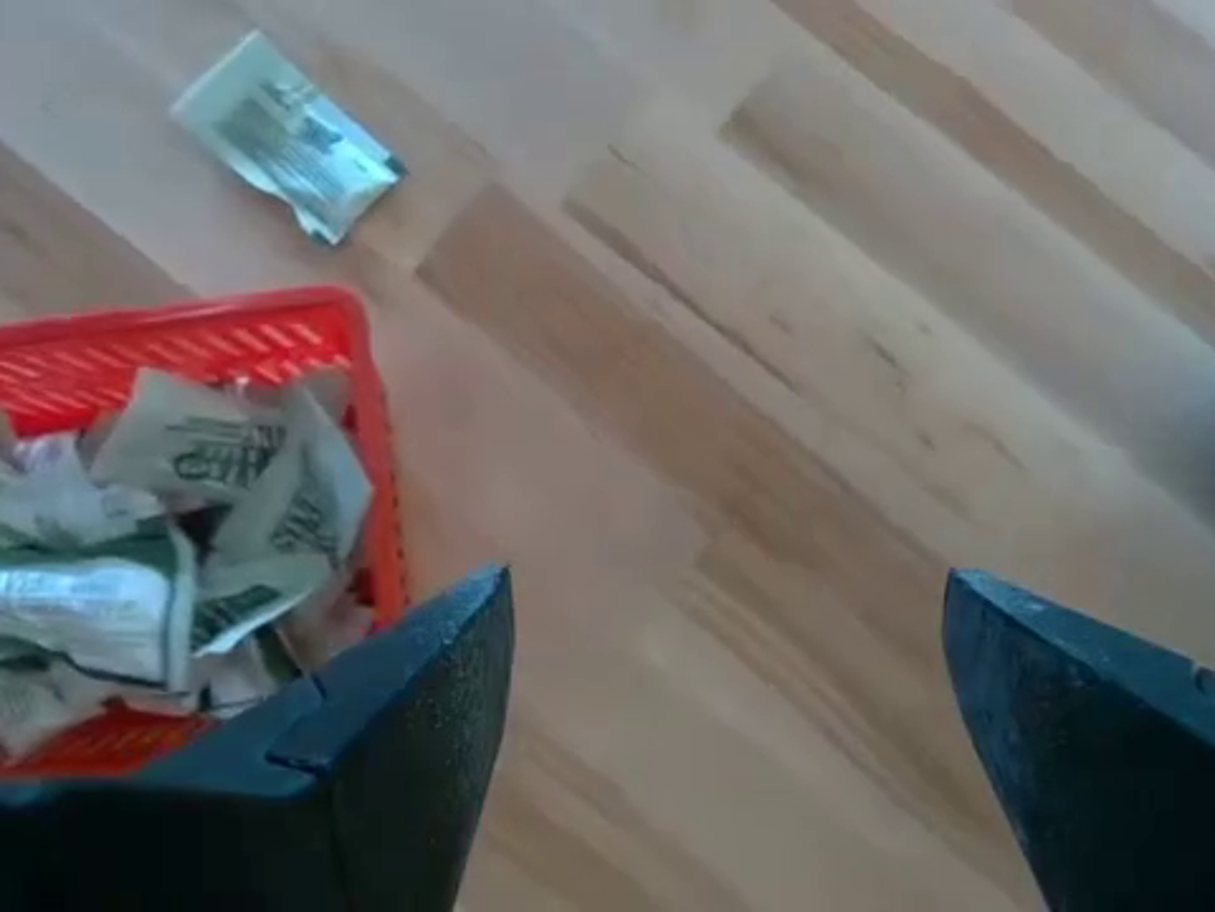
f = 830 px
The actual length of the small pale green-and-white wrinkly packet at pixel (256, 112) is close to 6.4 centimeters.
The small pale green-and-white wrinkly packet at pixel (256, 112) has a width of 3.4 centimeters.
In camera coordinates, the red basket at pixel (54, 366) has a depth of 20.1 centimeters.
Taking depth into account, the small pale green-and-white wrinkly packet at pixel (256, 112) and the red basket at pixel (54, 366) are 9.7 centimeters apart.
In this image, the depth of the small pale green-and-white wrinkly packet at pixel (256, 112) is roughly 24.6 centimeters.
